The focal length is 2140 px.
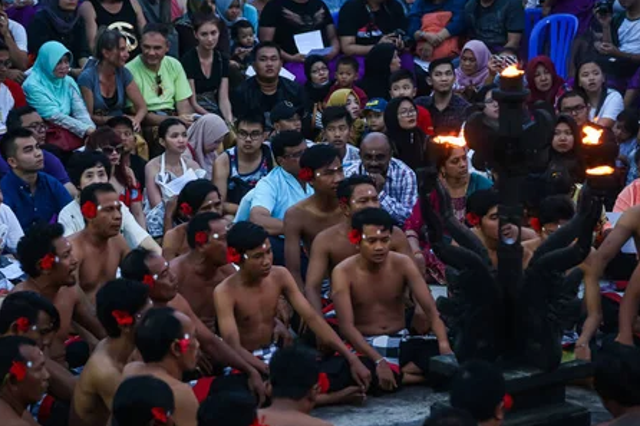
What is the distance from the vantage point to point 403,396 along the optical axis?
1129 centimetres

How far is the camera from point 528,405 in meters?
9.21

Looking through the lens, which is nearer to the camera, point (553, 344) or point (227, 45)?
point (553, 344)

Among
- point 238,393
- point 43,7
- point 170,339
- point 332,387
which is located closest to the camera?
point 238,393

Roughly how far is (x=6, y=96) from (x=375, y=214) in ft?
14.8

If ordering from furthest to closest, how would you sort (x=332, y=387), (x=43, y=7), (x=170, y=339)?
1. (x=43, y=7)
2. (x=332, y=387)
3. (x=170, y=339)

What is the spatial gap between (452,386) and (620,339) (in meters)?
3.39

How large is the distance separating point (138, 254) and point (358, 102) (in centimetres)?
641

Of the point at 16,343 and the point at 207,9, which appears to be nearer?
the point at 16,343

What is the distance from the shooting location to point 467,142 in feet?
29.9

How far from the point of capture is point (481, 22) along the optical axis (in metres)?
18.5

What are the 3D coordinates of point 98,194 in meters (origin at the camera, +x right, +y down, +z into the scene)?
(-1.24, -0.10, 11.99)

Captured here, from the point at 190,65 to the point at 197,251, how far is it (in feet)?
18.4

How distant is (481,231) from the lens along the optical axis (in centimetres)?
1242

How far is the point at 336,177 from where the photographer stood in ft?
42.0

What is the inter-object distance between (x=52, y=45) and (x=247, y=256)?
507cm

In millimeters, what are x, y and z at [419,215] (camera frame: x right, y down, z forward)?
(642, 18, 13777)

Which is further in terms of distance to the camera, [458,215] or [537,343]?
[458,215]

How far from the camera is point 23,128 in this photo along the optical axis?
1390cm

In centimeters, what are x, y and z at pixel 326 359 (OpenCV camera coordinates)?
(3, 78, 1139)

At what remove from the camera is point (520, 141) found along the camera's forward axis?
887 cm

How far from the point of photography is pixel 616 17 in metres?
18.1

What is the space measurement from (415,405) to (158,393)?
3.46 meters
